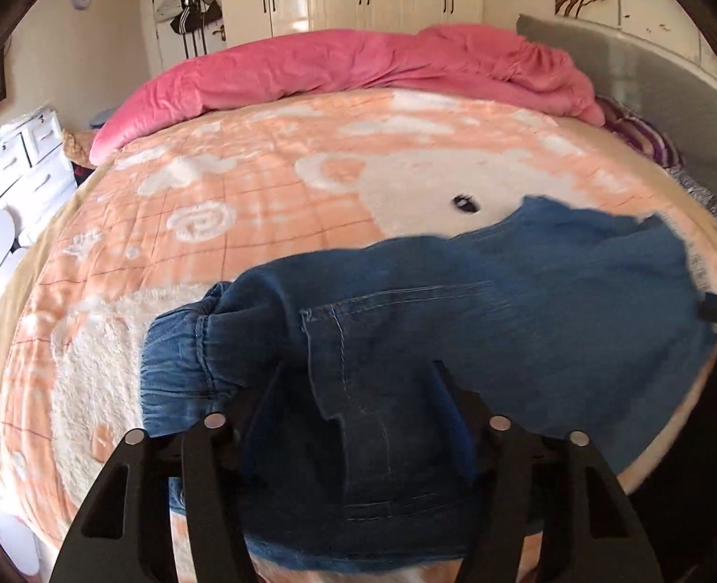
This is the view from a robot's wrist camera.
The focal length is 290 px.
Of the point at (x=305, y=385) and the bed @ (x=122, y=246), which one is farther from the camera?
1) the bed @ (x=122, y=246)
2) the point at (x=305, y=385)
1) the bed @ (x=122, y=246)
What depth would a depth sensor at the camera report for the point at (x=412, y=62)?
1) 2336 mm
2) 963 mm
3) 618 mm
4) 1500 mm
3) 618 mm
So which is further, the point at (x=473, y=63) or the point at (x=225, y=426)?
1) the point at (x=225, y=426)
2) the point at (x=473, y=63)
2) the point at (x=473, y=63)
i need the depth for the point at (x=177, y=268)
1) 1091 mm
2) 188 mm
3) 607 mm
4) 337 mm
2) 188 mm
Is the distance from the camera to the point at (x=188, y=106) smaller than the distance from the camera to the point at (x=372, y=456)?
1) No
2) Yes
1) No
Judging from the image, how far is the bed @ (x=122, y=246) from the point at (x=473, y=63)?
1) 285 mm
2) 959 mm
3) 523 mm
2) 959 mm
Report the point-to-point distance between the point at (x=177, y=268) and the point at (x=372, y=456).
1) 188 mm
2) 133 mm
1) 188 mm
